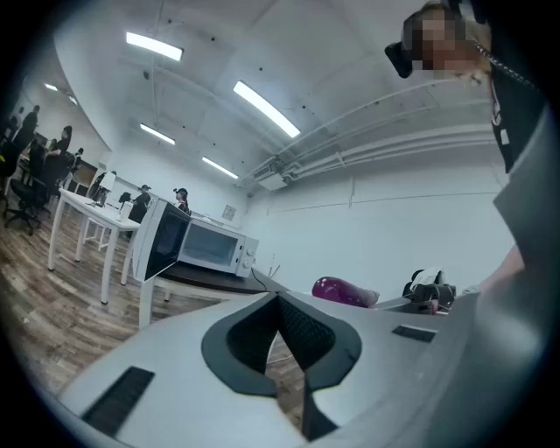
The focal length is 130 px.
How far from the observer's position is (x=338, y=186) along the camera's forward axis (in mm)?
2495

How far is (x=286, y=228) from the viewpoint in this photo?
311.1 cm

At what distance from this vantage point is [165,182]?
131.05 inches

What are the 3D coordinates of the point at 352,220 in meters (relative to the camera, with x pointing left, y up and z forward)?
(-1.175, 0.051, 2.028)

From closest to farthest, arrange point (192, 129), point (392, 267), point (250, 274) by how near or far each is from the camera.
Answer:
point (250, 274)
point (392, 267)
point (192, 129)

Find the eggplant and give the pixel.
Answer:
(337, 291)

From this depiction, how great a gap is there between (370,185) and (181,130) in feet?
16.067

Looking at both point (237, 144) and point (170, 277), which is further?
point (237, 144)

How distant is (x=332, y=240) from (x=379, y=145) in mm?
1697

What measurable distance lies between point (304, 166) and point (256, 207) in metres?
2.480

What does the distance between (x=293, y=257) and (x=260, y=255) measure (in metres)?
1.147

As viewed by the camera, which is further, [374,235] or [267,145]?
[267,145]

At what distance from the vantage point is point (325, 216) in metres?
2.450

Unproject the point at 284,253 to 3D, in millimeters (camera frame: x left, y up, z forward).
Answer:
(-85, -643, 2848)

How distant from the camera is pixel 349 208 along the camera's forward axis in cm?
215.0

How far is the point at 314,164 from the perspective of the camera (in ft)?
8.140

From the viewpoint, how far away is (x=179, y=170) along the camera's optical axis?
11.760 feet

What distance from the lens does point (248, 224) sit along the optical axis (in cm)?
465.4
